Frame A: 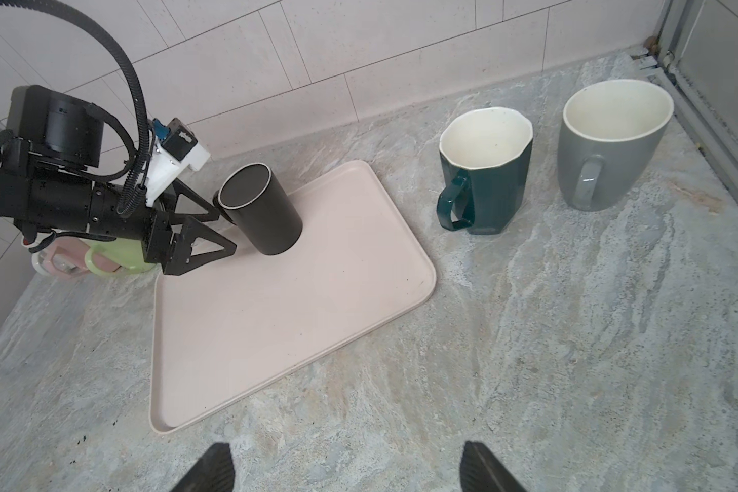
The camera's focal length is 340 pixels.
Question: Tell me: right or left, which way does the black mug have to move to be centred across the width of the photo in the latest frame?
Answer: right

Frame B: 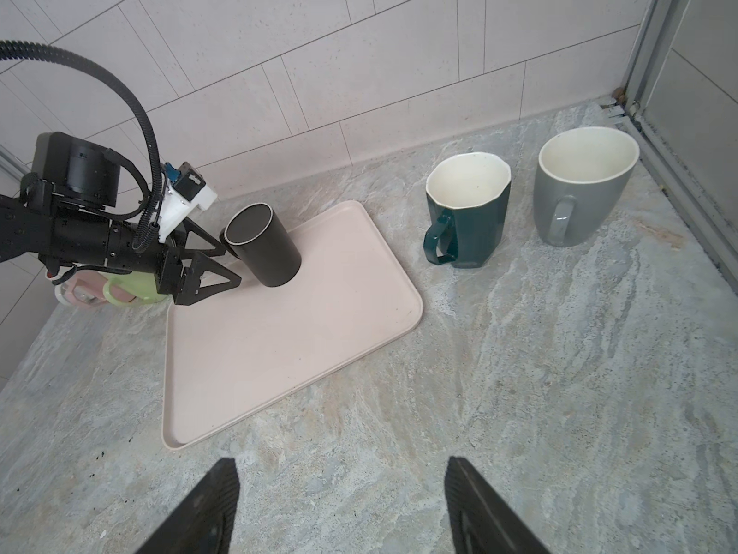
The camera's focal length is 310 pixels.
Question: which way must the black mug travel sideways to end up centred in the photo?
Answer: right

